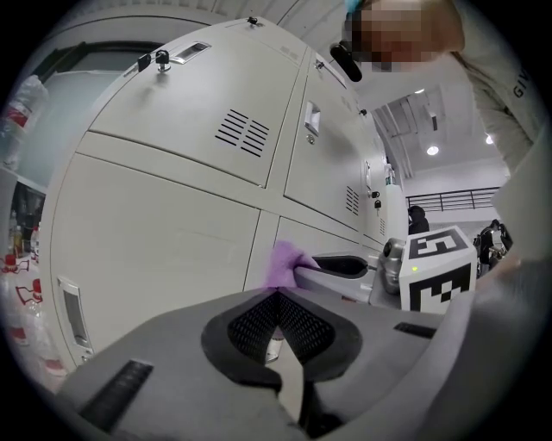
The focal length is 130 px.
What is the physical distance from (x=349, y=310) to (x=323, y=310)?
1.7 cm

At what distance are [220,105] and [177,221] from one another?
169 mm

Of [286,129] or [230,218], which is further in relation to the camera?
[286,129]

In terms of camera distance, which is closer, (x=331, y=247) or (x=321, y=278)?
(x=321, y=278)

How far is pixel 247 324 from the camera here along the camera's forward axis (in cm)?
6.7

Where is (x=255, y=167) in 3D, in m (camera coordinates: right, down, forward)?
(-0.028, -0.072, 0.167)

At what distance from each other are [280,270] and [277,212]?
0.257 ft

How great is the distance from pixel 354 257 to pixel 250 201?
157mm

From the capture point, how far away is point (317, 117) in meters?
0.257

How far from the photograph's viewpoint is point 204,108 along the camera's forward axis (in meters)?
0.130

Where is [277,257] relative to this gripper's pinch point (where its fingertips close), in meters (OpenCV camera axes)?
(-0.007, -0.010, 0.041)

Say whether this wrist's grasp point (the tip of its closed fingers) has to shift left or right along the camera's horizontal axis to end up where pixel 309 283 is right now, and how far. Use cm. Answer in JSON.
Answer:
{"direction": "right", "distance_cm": 3.1}

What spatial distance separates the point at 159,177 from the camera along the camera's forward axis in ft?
0.349

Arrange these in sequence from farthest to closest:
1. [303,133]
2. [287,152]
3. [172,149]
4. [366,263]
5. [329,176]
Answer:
[329,176]
[303,133]
[287,152]
[366,263]
[172,149]

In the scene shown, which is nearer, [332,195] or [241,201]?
[241,201]

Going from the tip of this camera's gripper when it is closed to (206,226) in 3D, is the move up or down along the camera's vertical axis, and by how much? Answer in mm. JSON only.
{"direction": "up", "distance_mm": 46}

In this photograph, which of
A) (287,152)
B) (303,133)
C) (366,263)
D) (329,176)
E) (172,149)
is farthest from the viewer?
(329,176)

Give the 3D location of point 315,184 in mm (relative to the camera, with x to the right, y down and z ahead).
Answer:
(72, -65, 229)

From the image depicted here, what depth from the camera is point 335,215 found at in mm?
257

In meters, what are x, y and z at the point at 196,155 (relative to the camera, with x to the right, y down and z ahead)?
(-0.092, -0.075, 0.127)

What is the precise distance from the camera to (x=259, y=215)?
0.548 ft

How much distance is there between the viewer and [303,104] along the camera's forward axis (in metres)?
0.234

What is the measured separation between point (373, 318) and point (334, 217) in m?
0.222

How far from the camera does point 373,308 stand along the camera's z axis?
0.204 ft

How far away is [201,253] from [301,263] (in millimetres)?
121

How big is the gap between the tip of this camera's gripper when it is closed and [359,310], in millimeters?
64

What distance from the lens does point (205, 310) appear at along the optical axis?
6.7cm
